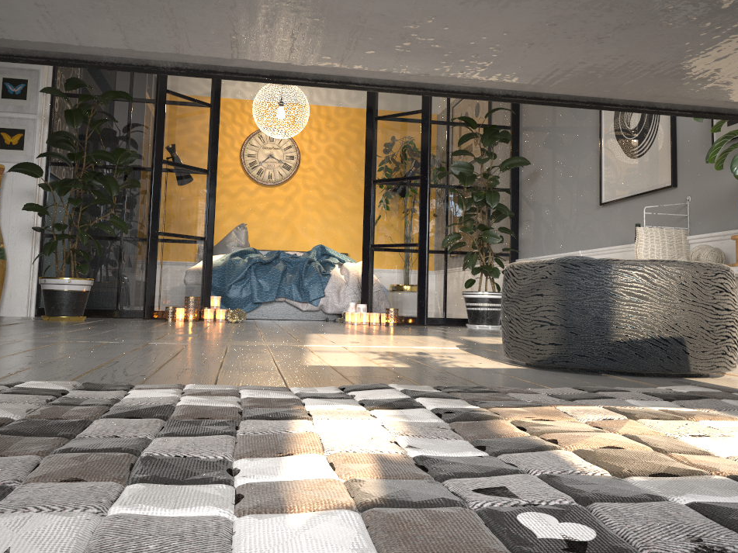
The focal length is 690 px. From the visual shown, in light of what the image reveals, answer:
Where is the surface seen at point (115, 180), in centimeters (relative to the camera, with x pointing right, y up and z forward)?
(-189, 72, 506)

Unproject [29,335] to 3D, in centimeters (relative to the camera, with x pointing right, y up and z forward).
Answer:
(-149, -26, 302)

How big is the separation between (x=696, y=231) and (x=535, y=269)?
2039 millimetres

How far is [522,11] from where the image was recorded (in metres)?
0.60

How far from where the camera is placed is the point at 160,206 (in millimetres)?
5175

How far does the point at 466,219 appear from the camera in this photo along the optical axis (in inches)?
219

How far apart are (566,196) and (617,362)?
3454 mm

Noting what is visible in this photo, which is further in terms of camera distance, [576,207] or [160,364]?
[576,207]

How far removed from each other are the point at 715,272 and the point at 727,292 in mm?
78

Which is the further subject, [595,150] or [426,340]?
[595,150]

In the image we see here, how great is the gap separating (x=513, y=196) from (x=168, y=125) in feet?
9.86

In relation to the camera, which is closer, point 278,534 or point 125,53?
point 278,534

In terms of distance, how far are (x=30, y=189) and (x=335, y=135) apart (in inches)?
162

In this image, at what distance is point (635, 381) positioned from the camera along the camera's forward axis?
1.87m

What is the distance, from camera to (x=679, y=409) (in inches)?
49.1

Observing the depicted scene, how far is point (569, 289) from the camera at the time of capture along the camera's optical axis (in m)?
2.03

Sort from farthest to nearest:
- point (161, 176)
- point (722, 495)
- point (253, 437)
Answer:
point (161, 176) → point (253, 437) → point (722, 495)

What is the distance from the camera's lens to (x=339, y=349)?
9.04ft

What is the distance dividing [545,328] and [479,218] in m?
4.07

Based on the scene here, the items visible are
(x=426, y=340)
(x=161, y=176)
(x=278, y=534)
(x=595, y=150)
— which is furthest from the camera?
(x=161, y=176)

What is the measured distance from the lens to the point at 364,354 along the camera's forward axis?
98.9 inches

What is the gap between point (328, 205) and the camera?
8.50 metres

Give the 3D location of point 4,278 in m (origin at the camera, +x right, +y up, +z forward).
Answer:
(-2.67, -0.01, 5.00)
